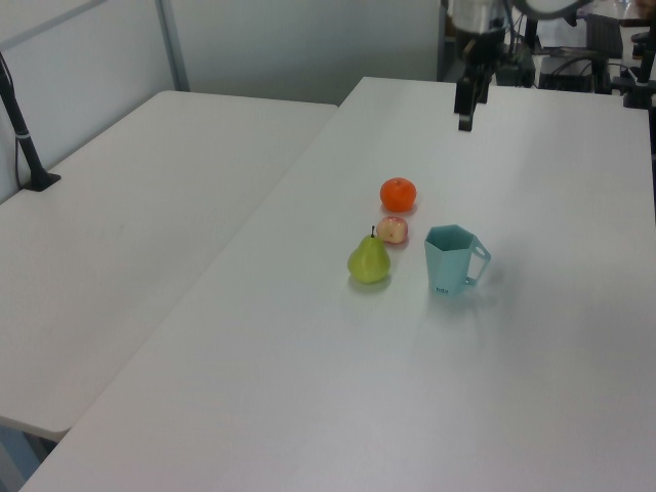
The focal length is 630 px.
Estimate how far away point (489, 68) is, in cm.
100.7
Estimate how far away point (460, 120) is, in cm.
102.0
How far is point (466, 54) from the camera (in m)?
0.962
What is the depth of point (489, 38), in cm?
93.5
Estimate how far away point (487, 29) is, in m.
0.918
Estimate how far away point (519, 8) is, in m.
0.820
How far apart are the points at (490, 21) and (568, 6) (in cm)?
13.9
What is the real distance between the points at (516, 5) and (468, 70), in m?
0.161
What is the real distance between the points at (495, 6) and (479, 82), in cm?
13.1
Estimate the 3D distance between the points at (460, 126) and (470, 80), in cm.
9.0
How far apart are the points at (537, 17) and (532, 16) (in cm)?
0.7
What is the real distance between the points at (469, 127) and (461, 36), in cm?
15.0
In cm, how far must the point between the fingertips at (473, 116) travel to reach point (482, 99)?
4.4
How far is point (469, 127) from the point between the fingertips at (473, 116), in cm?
5.1
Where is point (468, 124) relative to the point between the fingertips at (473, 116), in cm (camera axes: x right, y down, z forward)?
-1.7, 2.3, -4.4
